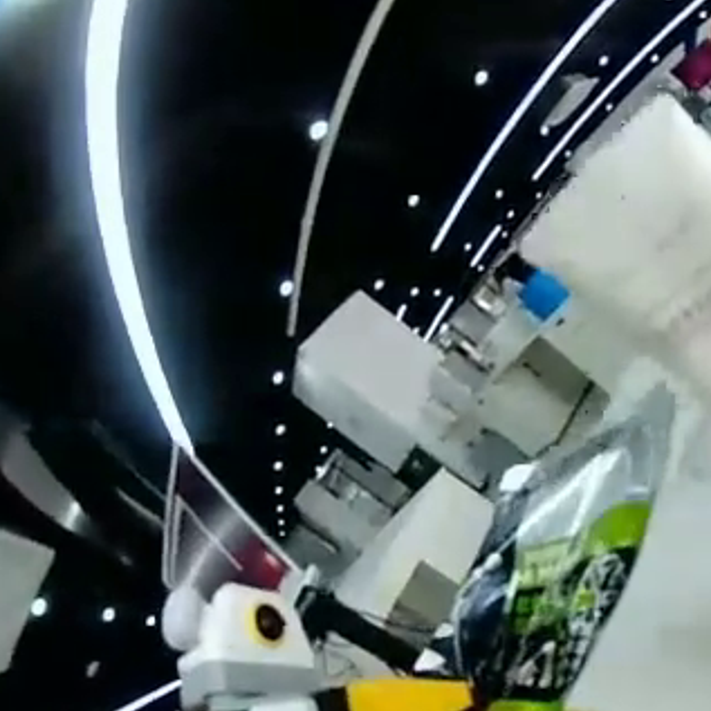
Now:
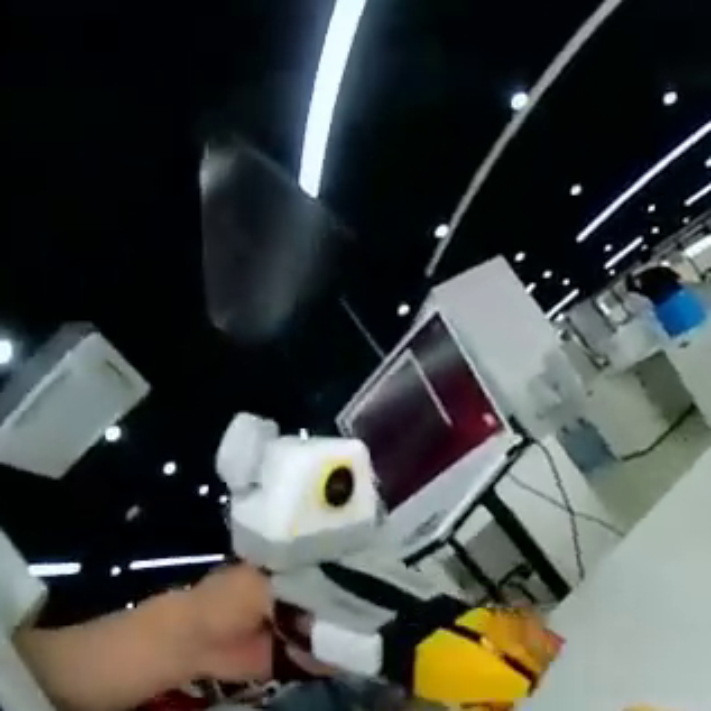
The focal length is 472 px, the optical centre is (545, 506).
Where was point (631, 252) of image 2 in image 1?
[492, 243]
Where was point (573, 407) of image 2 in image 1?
[470, 419]
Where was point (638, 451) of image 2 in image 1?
[549, 443]
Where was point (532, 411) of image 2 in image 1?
[433, 436]
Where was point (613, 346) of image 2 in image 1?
[493, 346]
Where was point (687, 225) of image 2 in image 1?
[541, 199]
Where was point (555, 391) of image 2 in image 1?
[448, 409]
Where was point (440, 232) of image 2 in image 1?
[286, 289]
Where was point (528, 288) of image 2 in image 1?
[398, 313]
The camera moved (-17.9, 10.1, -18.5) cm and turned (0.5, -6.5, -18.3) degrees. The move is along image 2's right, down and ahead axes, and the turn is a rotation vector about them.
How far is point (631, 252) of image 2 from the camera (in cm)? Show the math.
Match in image 1: (492, 243)
Lens distortion: too large to triangulate
Depth by eye ≈ 485.6 cm
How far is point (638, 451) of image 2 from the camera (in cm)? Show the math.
Match in image 1: (549, 443)
Lens distortion: small
With the camera's turn undone = (549, 443) rotated by (-0.5, 6.5, 18.3) degrees = (621, 460)
Disparity in x = 621 − 638 = -17 px
Pixels from centre = 621 − 545 = 76 px
Depth = (focal length × move right − pixels from centre × move ahead) ÷ disparity = (472 × (-17.9) − 76 × (-18.5)) ÷ (-17) = (-8448.8 − (-1406)) ÷ (-17) = -7042.8 ÷ (-17) = 414.3 cm
